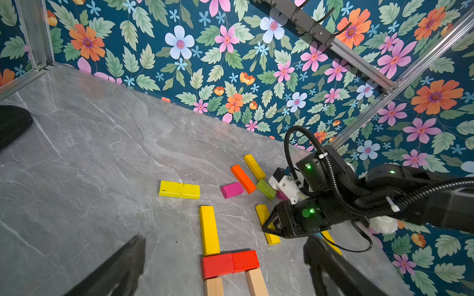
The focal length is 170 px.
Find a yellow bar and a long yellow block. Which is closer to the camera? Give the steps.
Yellow bar: pixel (338, 250), depth ≈ 7.8 cm
Long yellow block: pixel (171, 189), depth ≈ 35.9 cm
Comparison: 7.8 < 35.9
Closer to the camera: yellow bar
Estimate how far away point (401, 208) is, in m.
0.21
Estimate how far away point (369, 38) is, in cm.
56.0
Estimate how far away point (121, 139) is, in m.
0.40
